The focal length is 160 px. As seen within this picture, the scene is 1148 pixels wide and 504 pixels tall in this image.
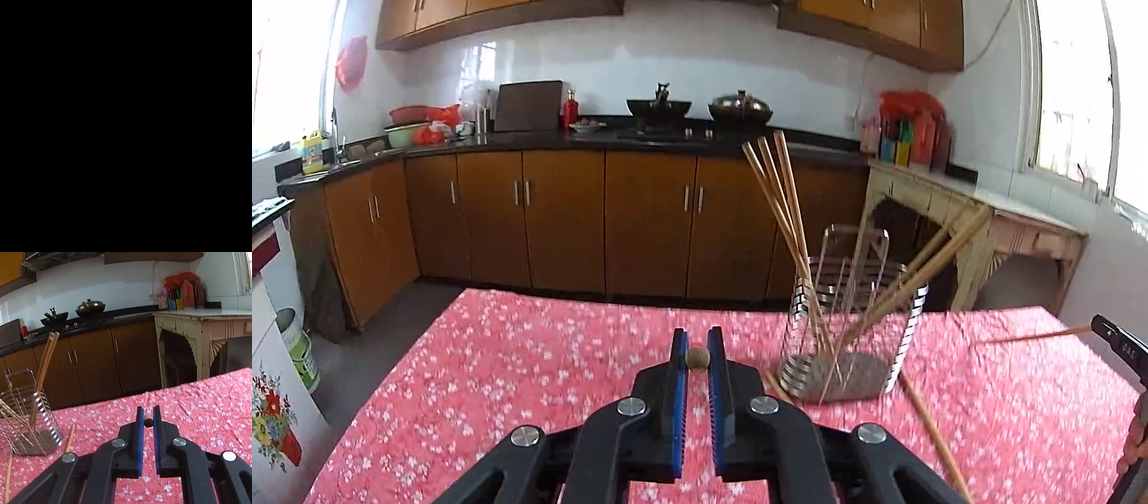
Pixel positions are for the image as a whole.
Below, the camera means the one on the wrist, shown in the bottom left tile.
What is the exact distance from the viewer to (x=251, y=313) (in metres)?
0.632

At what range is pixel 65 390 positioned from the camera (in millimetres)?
1466

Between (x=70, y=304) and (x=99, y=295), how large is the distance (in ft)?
1.146

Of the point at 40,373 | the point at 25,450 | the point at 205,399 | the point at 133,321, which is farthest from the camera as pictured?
the point at 133,321

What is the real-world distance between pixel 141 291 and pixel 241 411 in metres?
1.803

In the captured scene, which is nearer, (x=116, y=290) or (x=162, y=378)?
(x=162, y=378)

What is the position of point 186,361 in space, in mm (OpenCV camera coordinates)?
(417, -110, 1057)

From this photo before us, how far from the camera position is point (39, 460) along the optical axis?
26.5 centimetres

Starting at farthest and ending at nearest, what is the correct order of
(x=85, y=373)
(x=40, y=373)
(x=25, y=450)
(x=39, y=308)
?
(x=39, y=308)
(x=85, y=373)
(x=25, y=450)
(x=40, y=373)

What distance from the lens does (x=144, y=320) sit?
132.5 cm

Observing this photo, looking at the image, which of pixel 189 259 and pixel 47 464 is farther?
pixel 189 259

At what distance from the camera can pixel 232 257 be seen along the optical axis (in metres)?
0.917

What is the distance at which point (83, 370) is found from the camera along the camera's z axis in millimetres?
1421

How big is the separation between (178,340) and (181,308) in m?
0.520

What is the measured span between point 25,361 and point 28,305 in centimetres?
80.4

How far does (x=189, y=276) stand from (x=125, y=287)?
77.5 cm

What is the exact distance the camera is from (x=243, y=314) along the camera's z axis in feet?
2.031

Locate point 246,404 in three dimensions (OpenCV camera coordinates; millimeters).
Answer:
(293, 68, 311)

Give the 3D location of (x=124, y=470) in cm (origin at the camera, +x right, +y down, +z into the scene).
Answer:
(-0.2, 4.3, 6.7)

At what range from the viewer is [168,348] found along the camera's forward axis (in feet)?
4.517

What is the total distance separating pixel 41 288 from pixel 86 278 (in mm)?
562

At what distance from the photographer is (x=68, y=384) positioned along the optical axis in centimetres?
144.8

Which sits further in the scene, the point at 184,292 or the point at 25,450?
the point at 184,292
